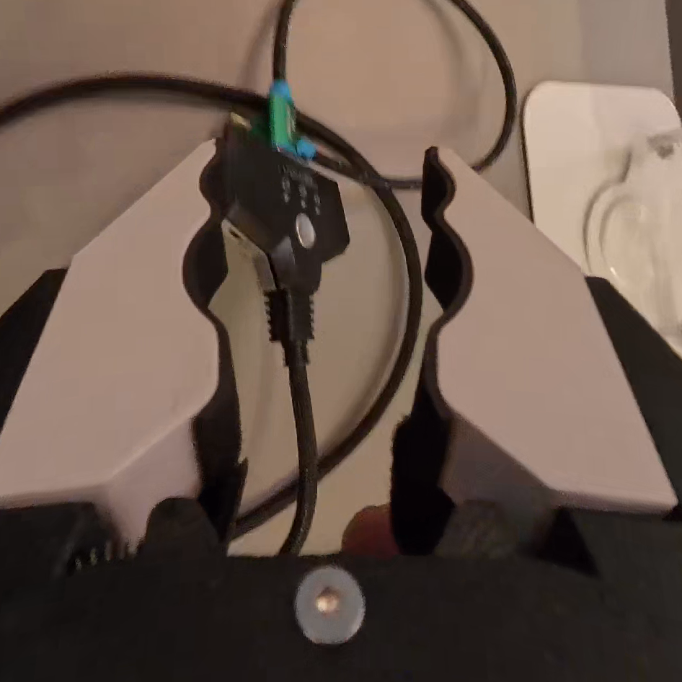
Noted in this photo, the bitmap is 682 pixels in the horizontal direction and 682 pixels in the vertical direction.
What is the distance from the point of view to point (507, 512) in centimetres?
7.3

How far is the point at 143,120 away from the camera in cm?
24.8

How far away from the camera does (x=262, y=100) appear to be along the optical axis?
0.264 meters

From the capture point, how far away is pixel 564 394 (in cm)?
7.8

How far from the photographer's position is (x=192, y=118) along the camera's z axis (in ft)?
0.845

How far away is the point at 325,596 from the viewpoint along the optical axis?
0.059 metres

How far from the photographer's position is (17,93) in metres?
0.222

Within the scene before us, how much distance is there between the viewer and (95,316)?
0.275 ft

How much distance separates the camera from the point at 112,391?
0.075 m
